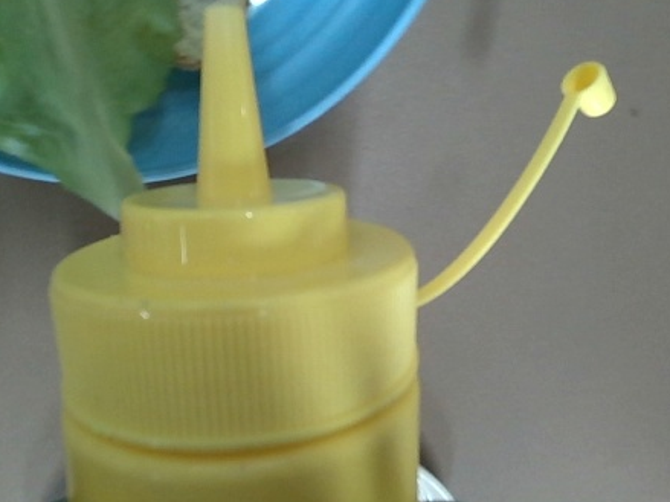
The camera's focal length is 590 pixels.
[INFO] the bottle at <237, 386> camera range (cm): 7.4
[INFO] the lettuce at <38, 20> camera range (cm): 13.2
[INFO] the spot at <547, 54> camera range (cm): 20.6
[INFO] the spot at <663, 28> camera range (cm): 21.1
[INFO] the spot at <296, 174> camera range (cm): 20.7
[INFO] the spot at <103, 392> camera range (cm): 7.6
